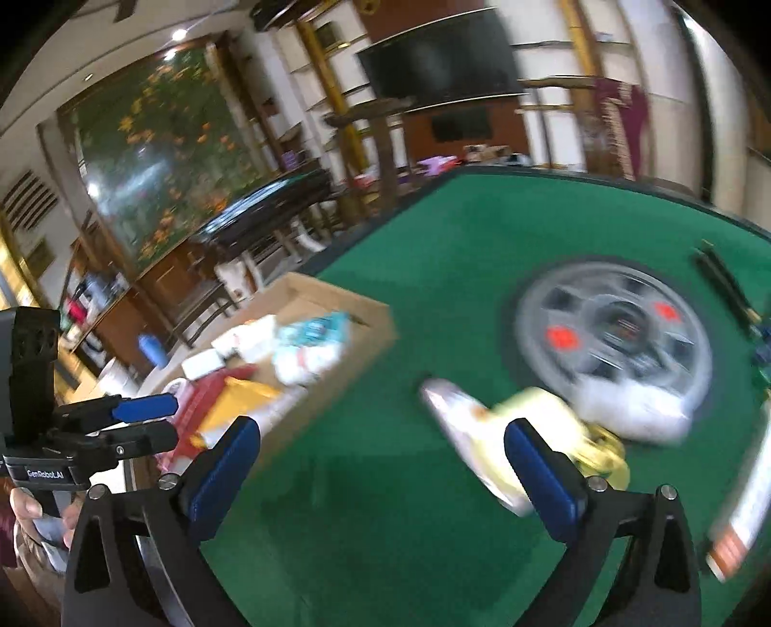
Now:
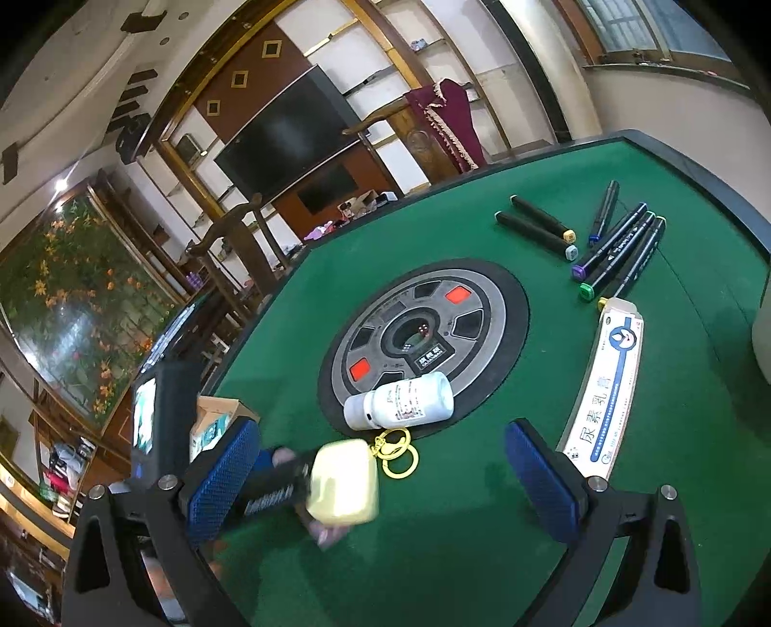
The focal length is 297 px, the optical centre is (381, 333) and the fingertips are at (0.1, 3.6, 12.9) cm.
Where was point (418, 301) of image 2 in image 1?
[627, 294]
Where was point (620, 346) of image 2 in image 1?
out of view
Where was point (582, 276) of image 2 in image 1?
[762, 362]
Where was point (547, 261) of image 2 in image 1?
[733, 327]
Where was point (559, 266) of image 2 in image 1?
[741, 339]
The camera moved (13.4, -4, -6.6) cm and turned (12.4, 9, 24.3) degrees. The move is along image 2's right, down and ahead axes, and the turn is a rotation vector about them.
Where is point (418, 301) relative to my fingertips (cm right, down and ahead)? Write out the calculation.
Match in image 1: (627, 294)
Lens distortion: too large to triangulate
Depth by eye ≈ 32.5 cm
Right of the camera = (x − centre x) × depth / focal length = (418 − 381) × 32.5 / 297 = 4.0 cm
Down from the camera = (y − centre y) × depth / focal length = (301 − 333) × 32.5 / 297 = -3.5 cm
Offset = (right, down, depth) − fingertips = (4.0, -3.5, 32.5) − (0.1, 3.6, 12.9) = (3.9, -7.1, 19.6) cm
Between the fingers? no
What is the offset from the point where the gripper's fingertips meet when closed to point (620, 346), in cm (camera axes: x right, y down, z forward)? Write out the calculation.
Match in image 1: out of view, so can't triangulate
Depth by eye ≈ 13.8 cm
Right of the camera ≈ 14.8 cm
Down from the camera ≈ 0.8 cm
Offset = (right, down, depth) − fingertips = (14.8, 0.8, 13.8) − (0.1, 3.6, 12.9) = (14.7, -2.8, 0.9) cm
Between the fingers? no
